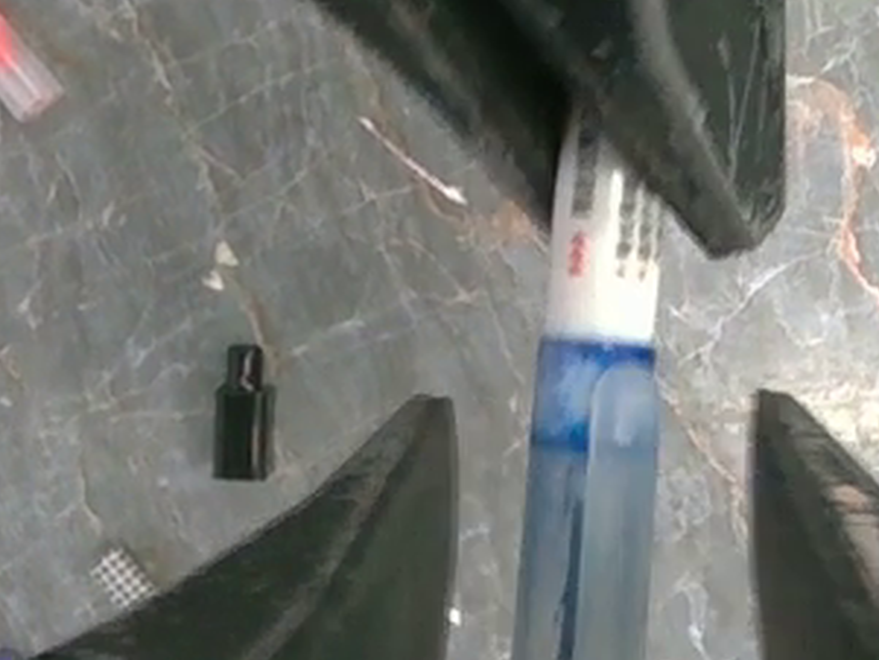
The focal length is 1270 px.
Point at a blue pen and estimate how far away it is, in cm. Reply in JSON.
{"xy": [573, 638], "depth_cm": 11.8}
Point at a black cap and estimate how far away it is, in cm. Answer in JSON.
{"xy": [246, 442], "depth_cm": 31.5}
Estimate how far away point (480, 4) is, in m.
0.102
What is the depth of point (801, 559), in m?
0.111
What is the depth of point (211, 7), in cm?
31.6
